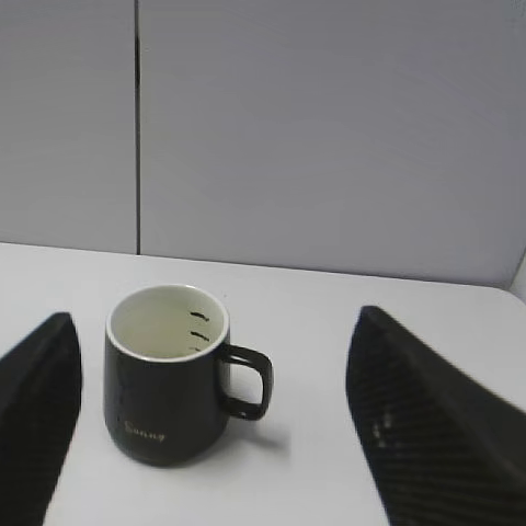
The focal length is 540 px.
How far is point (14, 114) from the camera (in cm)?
50.8
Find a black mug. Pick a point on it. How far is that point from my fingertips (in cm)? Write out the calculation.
Where the fingertips would meet: pixel (218, 355), depth ≈ 12.1 cm
Black mug: pixel (169, 377), depth ≈ 31.8 cm
Ahead = object depth - fingertip depth = 31.8 - 12.1 = 19.7 cm
Right of the fingertips ≈ -3.1 cm
Down from the fingertips ≈ 5.4 cm
Distance = √(ahead² + right² + down²) = √(19.7² + (-3.1)² + 5.4²) = 20.7 cm
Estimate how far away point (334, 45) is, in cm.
44.7
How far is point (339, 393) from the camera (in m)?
0.414
